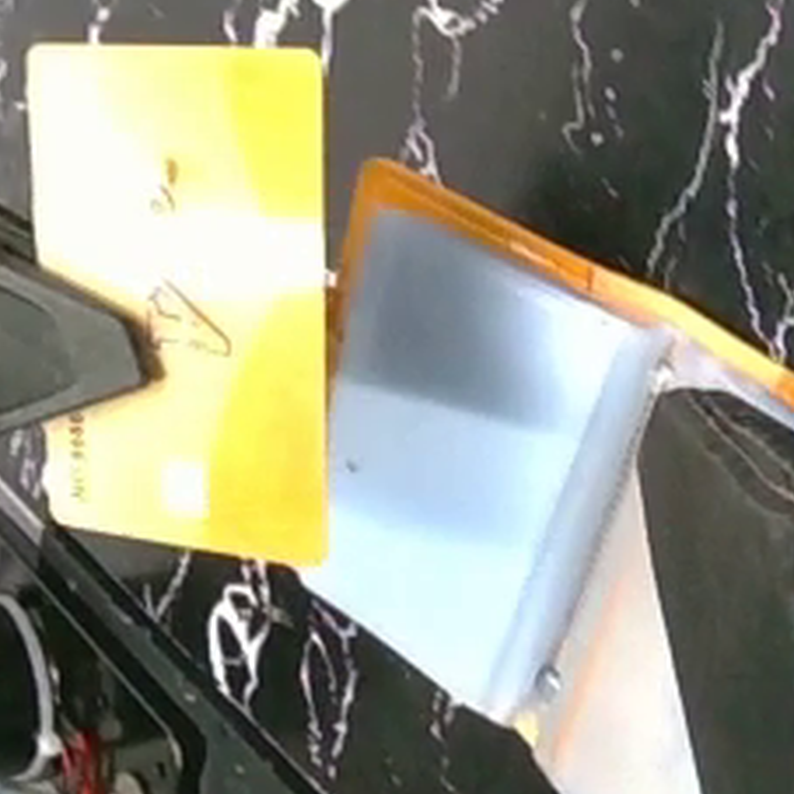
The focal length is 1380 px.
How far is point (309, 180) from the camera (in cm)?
21.5
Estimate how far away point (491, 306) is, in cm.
26.3
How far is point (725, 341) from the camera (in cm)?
24.4
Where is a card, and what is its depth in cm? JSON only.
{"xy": [176, 155], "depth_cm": 22.2}
